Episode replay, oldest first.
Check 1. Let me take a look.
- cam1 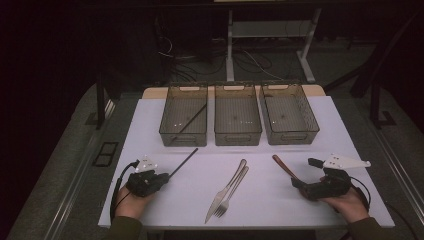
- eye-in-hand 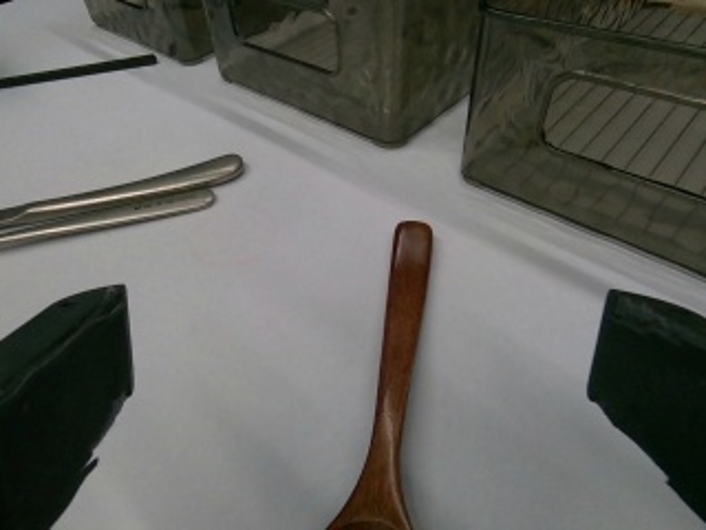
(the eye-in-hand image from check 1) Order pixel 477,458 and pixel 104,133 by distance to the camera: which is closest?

pixel 477,458

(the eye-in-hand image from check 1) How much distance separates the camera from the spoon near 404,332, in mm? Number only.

166

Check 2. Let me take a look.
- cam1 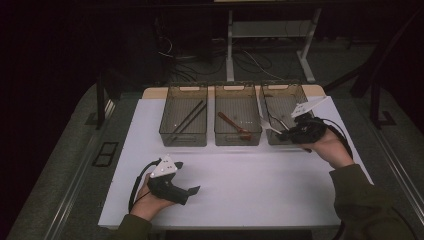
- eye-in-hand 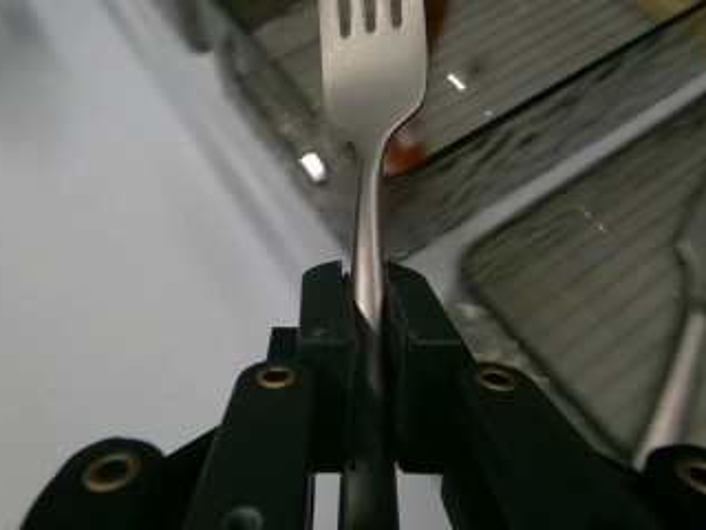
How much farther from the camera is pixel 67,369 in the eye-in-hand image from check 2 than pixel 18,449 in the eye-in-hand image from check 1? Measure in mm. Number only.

149

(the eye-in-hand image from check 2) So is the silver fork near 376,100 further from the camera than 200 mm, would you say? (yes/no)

No.

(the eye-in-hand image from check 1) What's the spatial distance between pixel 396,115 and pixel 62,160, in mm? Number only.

189

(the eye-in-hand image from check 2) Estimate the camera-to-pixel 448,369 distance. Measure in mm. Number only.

74

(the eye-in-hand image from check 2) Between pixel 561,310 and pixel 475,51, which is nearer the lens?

pixel 561,310

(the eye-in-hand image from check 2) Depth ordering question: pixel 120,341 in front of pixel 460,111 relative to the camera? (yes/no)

Yes.

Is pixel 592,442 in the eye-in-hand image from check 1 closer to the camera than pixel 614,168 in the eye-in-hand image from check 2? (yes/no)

Yes.

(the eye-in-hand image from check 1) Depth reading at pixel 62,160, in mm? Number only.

260

